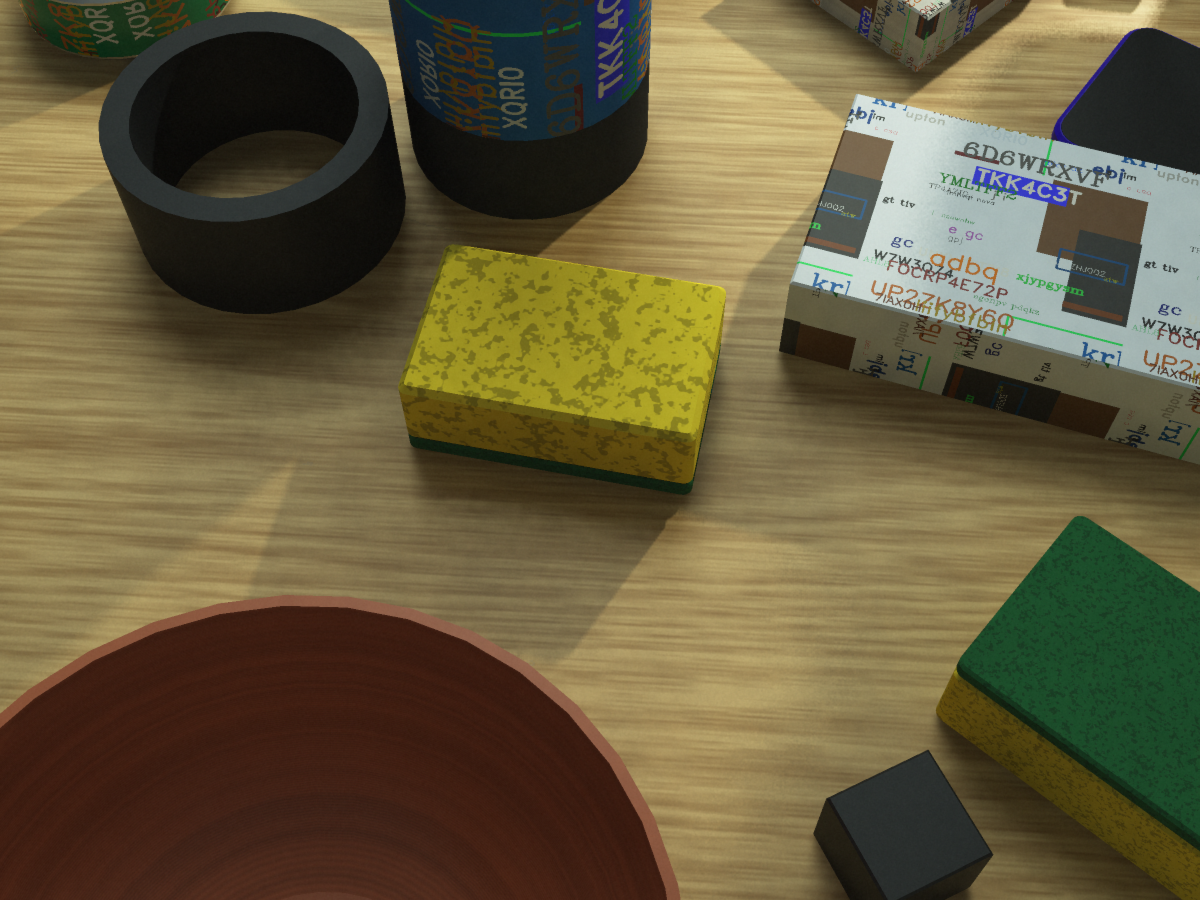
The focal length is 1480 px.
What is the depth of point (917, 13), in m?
0.545
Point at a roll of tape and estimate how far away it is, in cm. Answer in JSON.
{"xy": [229, 102], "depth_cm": 53.6}
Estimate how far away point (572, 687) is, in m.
0.434
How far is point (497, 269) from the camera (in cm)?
47.4
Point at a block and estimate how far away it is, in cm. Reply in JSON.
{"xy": [902, 835], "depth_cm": 37.9}
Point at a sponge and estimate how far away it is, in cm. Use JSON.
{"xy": [564, 368], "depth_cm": 45.3}
